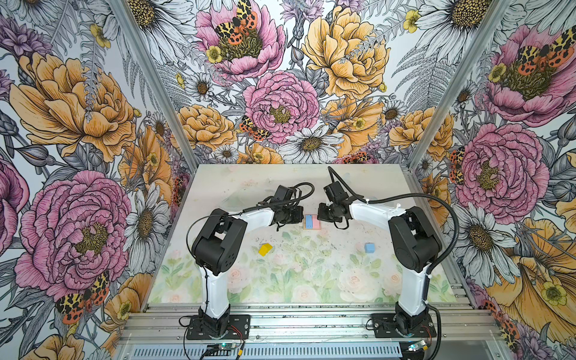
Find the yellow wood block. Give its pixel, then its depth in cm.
(266, 247), 91.9 cm
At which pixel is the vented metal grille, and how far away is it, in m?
(135, 351), 0.710 m
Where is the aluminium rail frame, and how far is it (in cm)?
(294, 323), 77.5 cm
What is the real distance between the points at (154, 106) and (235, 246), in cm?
72.9
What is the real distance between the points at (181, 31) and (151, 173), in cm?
52.3
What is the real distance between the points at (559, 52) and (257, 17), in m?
0.852
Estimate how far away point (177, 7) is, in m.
0.734
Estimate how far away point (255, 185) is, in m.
1.144
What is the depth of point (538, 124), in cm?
63.5
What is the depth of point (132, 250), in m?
0.782
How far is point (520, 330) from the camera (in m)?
0.691
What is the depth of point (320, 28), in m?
0.794
